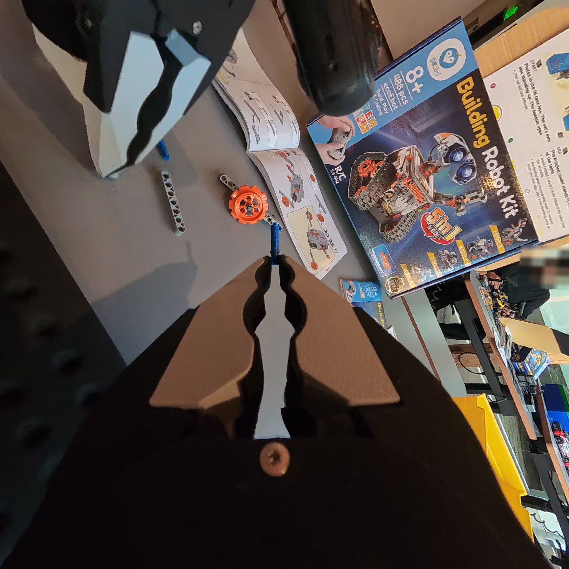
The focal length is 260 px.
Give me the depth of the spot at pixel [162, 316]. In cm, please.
It's about 19.2 centimeters away.
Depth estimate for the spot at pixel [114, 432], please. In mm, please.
It's roughly 58 millimeters from the lens.
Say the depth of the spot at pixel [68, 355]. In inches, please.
I'd estimate 5.2 inches.
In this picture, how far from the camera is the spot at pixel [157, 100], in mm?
157 millimeters or so.
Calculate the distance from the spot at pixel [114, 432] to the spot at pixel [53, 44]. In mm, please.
Roughly 190 millimeters.
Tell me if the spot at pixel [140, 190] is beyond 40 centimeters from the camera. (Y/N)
N
